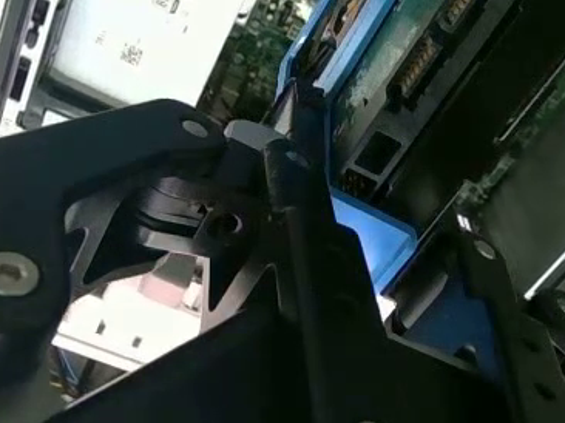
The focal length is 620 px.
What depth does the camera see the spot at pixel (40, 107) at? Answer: Its depth is about 0.328 m.
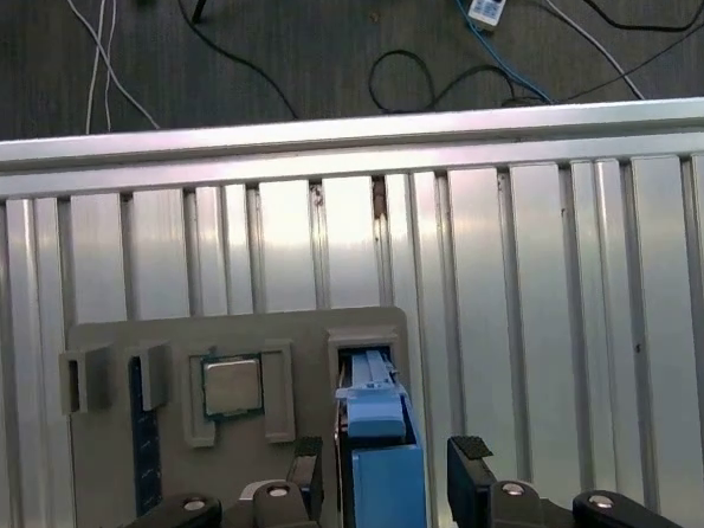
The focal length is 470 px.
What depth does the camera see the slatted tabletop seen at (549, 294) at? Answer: Its depth is about 0.297 m.
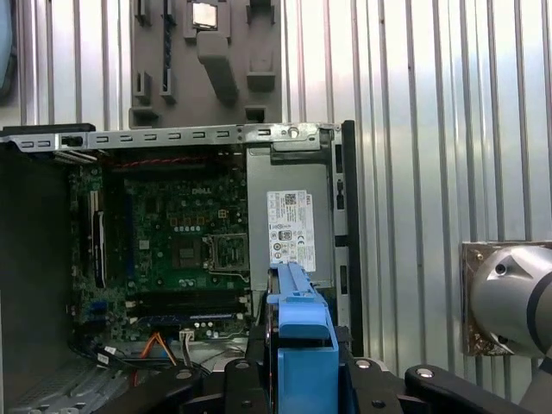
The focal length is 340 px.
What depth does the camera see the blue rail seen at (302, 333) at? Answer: Its depth is about 0.122 m.
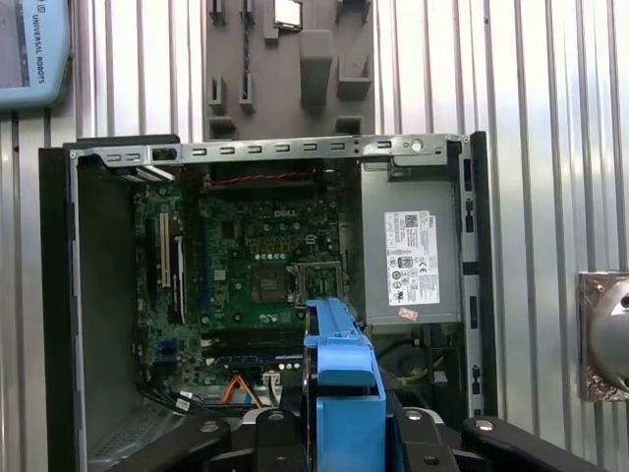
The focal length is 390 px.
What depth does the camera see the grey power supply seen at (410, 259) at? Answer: Its depth is about 0.324 m.
